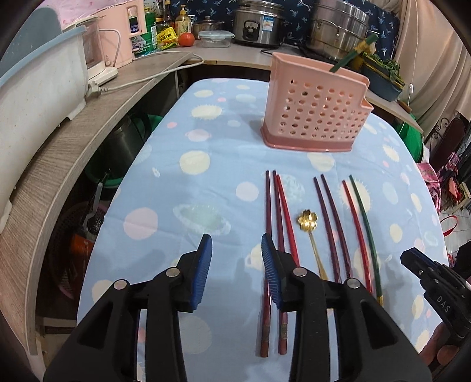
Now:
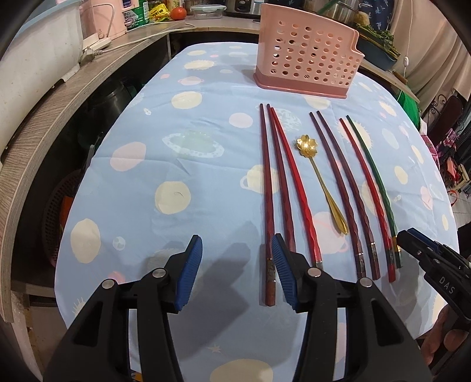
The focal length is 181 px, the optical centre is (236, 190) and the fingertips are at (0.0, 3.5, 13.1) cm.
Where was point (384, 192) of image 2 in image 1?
[375, 255]
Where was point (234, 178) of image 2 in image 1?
[239, 256]
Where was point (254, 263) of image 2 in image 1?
[252, 324]
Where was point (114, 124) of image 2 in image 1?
[123, 179]
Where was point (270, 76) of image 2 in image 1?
[278, 136]
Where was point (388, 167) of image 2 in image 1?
[383, 227]
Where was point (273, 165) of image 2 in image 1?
[274, 242]
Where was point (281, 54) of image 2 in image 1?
[290, 115]
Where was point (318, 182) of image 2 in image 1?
[314, 256]
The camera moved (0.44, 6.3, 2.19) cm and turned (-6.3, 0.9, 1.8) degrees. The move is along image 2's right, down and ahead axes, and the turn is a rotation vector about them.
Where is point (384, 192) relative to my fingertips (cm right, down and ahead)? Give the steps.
Match in image 1: (375, 255)
Lens distortion: too large to triangulate
Depth by eye ≈ 17.4 cm
Right of the camera ≈ 18.9 cm
Down from the camera ≈ 0.2 cm
From the fingertips = (right, down, depth) − fingertips = (18.9, 0.2, 17.4) − (0.0, 3.5, 13.1) = (18.9, -3.3, 4.3) cm
Between the fingers? no
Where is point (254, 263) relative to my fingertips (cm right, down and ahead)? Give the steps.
Match in image 1: (252, 324)
Lens distortion: too large to triangulate
Depth by eye ≈ 13.7 cm
Right of the camera ≈ 1.5 cm
Down from the camera ≈ 5.9 cm
From the fingertips = (right, down, depth) − fingertips = (1.5, 5.9, 13.7) − (0.0, 3.5, 13.1) = (1.5, 2.4, 0.6) cm
Between the fingers? no
